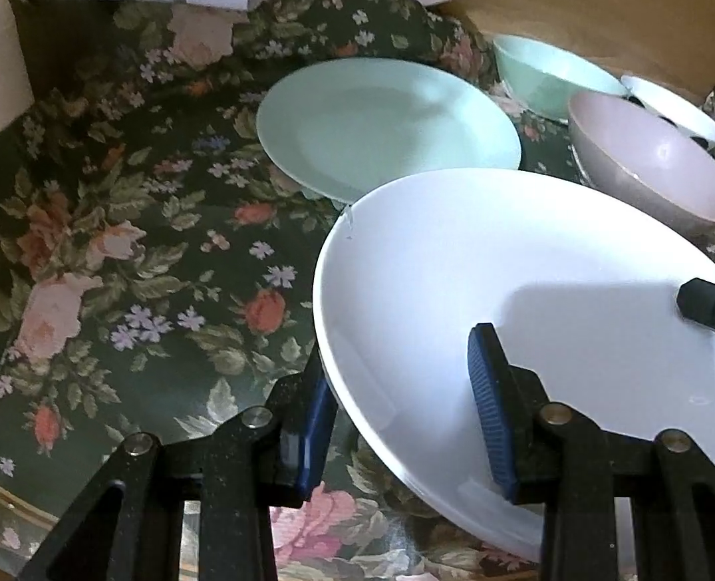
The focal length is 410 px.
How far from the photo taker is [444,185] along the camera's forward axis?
167 millimetres

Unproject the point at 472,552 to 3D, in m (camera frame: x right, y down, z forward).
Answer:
(0.041, 0.106, 0.134)

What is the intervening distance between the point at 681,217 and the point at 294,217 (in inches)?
8.84

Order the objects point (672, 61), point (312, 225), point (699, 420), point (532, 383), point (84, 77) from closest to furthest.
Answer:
1. point (532, 383)
2. point (699, 420)
3. point (312, 225)
4. point (84, 77)
5. point (672, 61)

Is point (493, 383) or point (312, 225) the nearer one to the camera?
point (493, 383)

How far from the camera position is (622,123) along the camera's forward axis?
10.62 inches

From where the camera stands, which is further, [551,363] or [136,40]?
[136,40]

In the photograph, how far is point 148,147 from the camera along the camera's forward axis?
0.239 metres

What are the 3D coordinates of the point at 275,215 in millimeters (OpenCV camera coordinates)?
(-45, -39, 215)

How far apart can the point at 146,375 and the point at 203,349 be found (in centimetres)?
2.9

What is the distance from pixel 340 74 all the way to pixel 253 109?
0.265ft

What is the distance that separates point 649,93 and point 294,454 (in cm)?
52.6

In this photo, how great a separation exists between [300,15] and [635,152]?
29.7 cm

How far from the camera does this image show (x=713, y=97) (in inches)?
13.92

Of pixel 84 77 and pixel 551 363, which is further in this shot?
pixel 84 77

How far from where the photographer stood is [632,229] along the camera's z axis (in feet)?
0.545

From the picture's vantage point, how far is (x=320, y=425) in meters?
0.088

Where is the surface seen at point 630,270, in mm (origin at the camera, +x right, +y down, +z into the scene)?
(128, -6, 161)

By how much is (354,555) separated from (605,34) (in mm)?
530

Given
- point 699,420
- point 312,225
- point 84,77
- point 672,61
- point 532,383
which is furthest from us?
point 672,61

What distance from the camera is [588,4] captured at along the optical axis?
31.5 centimetres

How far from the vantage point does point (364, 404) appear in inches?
3.85

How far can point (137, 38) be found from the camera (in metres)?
0.232
